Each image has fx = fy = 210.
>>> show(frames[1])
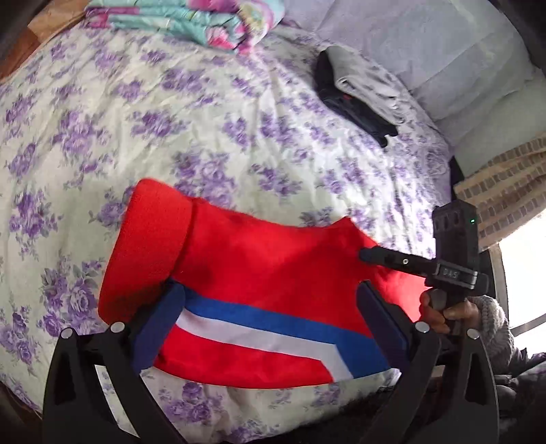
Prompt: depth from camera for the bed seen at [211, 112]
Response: 21.6 centimetres

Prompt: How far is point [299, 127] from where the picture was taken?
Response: 31.1 centimetres

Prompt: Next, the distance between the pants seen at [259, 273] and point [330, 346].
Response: 11.0 centimetres

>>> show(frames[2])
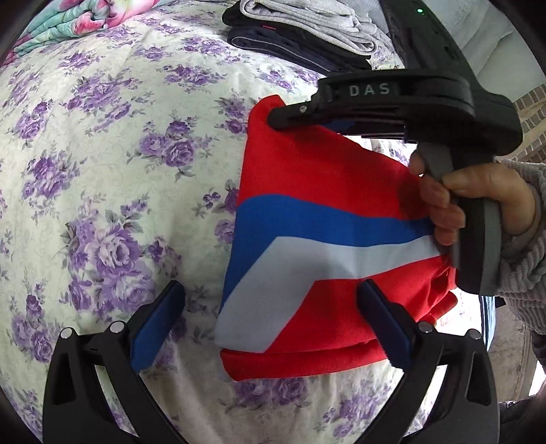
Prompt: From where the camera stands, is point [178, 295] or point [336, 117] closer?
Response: point [178, 295]

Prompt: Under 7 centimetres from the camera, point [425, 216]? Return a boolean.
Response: false

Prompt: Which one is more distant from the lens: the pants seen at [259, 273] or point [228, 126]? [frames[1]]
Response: point [228, 126]

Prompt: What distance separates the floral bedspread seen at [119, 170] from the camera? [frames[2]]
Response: 10.3 centimetres

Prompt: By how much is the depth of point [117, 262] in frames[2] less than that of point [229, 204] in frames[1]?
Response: 10.7 centimetres

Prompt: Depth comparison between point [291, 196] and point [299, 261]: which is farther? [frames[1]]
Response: point [291, 196]

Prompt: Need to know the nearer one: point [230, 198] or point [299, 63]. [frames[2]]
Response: point [230, 198]

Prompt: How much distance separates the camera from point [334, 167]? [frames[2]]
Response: 13.4 centimetres

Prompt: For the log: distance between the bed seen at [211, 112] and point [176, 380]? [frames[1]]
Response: 26.6 centimetres

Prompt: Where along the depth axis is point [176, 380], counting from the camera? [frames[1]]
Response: 10.9 centimetres

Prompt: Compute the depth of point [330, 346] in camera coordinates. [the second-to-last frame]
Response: 17.8 centimetres

